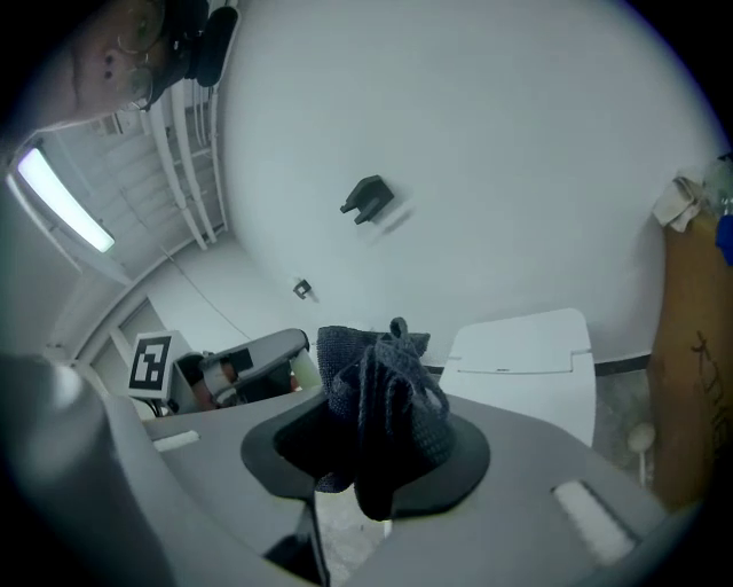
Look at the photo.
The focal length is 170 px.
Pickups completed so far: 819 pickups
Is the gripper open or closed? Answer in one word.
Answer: Closed
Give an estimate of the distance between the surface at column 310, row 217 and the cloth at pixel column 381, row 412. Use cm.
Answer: 101.7 cm
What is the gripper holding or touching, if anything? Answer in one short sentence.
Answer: The gripper is holding a dark fabric item with a cord or drawstring.
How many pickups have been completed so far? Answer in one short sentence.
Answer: So far, 819 pickups have been completed.
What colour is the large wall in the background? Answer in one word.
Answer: White
